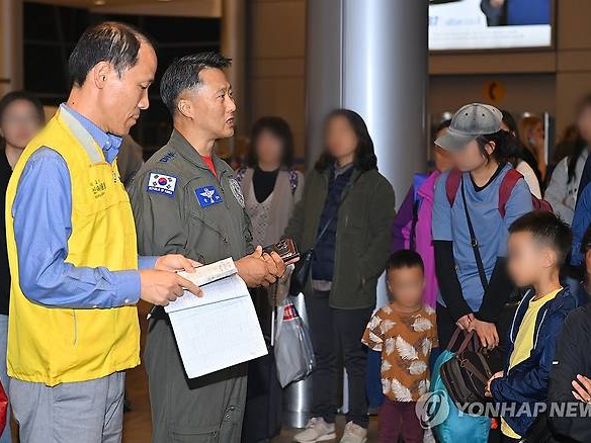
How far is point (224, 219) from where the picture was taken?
3239 mm

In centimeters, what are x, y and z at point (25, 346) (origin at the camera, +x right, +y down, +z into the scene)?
(-71, 33, 258)

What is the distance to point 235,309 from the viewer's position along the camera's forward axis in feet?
9.55

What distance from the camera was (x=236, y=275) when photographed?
2.94 m

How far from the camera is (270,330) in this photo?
17.2ft

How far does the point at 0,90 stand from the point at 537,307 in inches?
561

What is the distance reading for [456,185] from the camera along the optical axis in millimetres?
4524

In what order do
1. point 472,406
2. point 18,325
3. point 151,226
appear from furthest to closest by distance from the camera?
point 472,406
point 151,226
point 18,325

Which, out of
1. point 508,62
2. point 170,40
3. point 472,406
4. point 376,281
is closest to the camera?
point 472,406

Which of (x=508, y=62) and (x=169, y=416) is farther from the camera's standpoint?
(x=508, y=62)

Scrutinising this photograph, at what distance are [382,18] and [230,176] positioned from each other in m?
2.97

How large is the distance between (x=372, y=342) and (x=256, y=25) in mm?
13886

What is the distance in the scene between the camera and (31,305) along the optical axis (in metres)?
2.54

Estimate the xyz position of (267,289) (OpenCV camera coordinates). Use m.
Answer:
(-0.15, 0.38, 5.46)

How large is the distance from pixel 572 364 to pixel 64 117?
160 centimetres

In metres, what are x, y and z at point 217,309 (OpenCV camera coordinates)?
(-0.23, 0.26, 2.87)

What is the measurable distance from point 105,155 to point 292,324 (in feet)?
8.58

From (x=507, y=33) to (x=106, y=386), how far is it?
1379 cm

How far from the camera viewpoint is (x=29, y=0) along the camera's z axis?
1859 cm

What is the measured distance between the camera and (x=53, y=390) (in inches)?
101

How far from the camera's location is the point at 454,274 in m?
4.43

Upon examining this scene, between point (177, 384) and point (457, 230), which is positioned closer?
point (177, 384)
